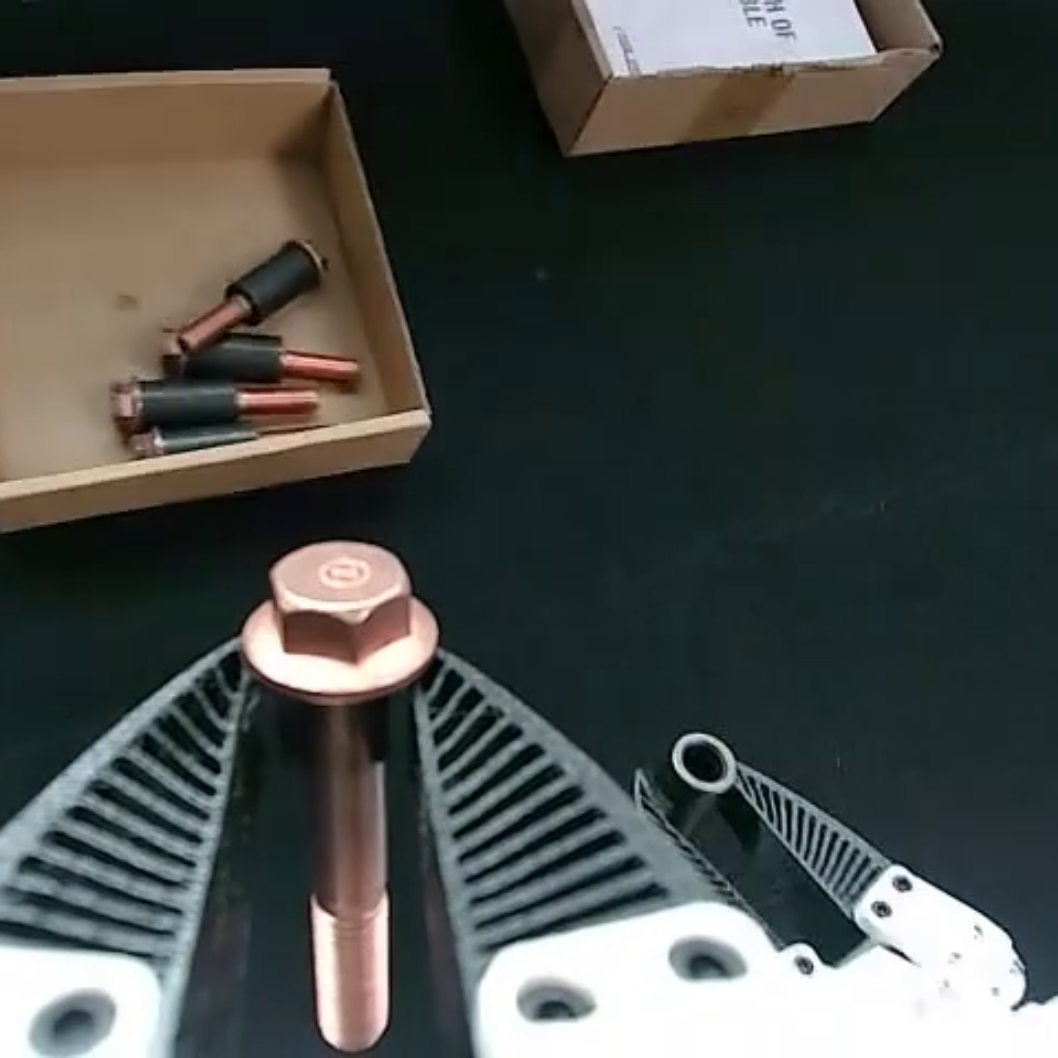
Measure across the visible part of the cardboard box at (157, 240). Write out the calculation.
True size ≈ 17.0 cm
Opposite edges: (131, 76), (199, 496)
Size in the image = √((199 - 131)² + (496 - 76)²) = 425 px
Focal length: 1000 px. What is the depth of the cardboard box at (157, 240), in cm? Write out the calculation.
Distance = focal length × true size / size in the image = 1000 × 17.0 / 425 = 40.0 cm
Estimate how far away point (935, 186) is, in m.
0.546
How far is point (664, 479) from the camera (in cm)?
43.3
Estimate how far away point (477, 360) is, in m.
0.434
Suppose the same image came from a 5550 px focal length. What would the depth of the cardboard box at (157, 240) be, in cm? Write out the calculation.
Distance = focal length × true size / size in the image = 5550 × 17.0 / 425 = 222.0 cm
